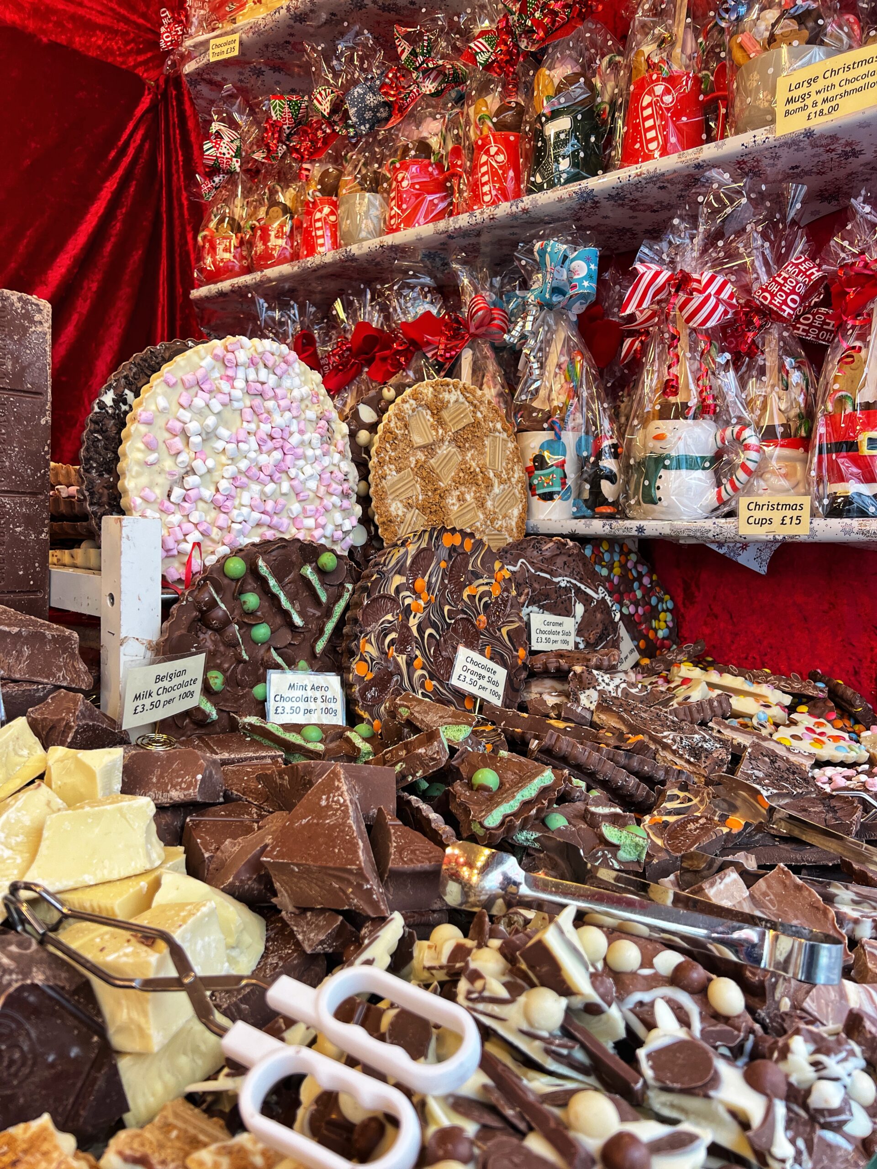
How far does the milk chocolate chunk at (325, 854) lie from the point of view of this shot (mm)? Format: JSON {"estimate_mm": 546}
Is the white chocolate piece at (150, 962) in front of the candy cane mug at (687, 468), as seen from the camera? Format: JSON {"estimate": true}
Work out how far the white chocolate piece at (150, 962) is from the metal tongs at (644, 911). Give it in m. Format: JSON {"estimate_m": 0.255}
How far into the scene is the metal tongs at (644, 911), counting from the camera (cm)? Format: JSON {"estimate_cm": 55.1}
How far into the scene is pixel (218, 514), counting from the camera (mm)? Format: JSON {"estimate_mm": 923}
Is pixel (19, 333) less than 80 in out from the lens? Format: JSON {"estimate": true}
